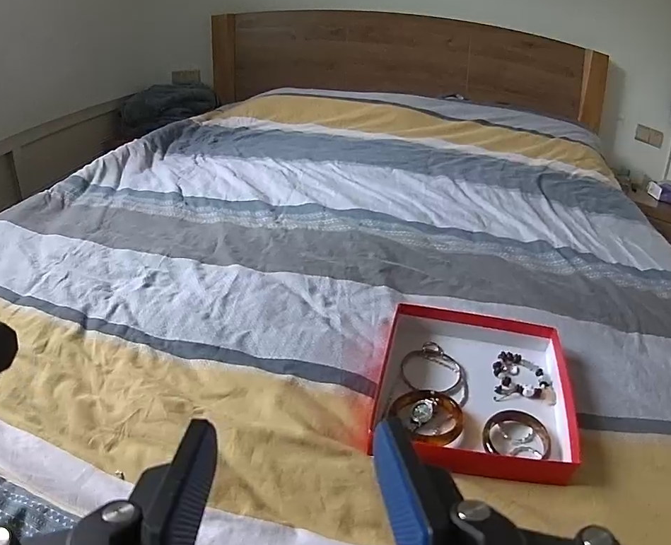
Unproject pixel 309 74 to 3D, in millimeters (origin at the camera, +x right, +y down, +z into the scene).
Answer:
(-105, -926, 1876)

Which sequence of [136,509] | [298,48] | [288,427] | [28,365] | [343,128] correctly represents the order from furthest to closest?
[298,48]
[343,128]
[28,365]
[288,427]
[136,509]

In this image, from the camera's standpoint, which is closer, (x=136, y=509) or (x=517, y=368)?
(x=136, y=509)

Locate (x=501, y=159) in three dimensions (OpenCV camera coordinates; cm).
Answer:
(54.7, -37.7, 132.3)

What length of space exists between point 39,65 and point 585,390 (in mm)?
1997

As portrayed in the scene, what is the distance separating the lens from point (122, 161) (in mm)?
1085

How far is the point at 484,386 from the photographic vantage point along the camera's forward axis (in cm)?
45.2

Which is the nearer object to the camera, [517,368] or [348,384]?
[348,384]

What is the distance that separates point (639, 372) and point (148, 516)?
1.962ft

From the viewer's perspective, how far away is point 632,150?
68.15 inches

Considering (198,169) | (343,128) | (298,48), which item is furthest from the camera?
(298,48)

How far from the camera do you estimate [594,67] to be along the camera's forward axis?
1544mm

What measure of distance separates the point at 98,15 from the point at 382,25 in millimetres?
1311

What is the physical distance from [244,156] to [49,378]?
0.907 meters

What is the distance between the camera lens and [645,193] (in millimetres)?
1640

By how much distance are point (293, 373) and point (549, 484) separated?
11.23 inches

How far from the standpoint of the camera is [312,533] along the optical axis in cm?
29.0

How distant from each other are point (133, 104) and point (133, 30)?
1.476 feet

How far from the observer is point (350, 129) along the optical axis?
1.493m

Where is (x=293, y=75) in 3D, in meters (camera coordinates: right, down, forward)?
(-0.178, -0.933, 1.892)

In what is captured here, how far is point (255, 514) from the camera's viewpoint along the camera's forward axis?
301 millimetres

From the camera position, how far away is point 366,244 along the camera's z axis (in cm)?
71.5
